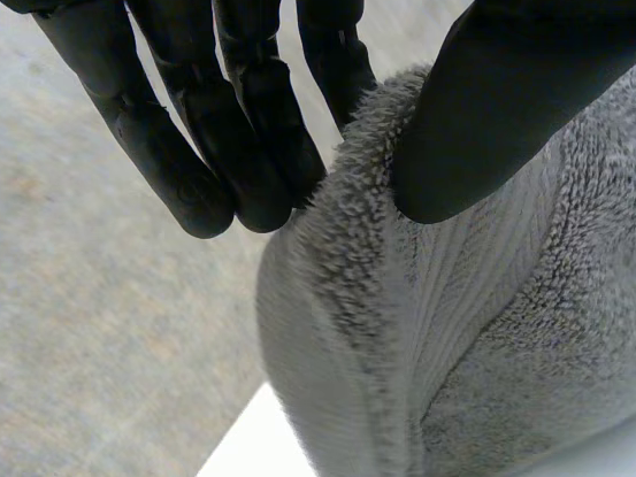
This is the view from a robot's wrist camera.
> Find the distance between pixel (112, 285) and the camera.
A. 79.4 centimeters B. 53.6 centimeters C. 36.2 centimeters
B
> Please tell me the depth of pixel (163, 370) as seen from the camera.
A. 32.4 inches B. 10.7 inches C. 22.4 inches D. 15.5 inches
C
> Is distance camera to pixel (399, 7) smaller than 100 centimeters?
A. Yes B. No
A
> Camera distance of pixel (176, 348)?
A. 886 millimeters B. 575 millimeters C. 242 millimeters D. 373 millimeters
B
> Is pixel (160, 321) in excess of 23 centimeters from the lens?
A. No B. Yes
B
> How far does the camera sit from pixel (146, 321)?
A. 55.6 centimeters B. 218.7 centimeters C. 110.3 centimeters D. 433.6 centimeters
A
